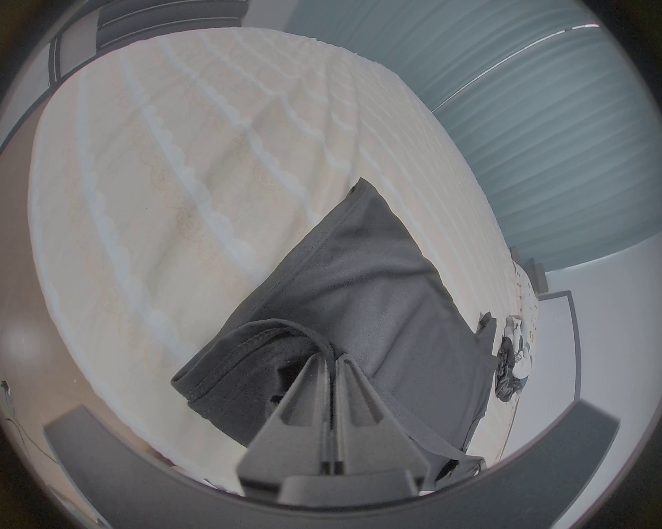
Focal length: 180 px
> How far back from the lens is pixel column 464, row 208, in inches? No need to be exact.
I'd say 18 inches.
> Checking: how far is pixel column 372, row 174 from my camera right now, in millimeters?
232 millimeters from the camera.
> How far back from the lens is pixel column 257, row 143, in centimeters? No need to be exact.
Approximately 15 centimeters.
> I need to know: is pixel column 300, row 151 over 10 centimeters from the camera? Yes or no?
Yes
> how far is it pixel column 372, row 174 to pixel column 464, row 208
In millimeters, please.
Close to 417 millimeters.
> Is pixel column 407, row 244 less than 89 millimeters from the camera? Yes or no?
No
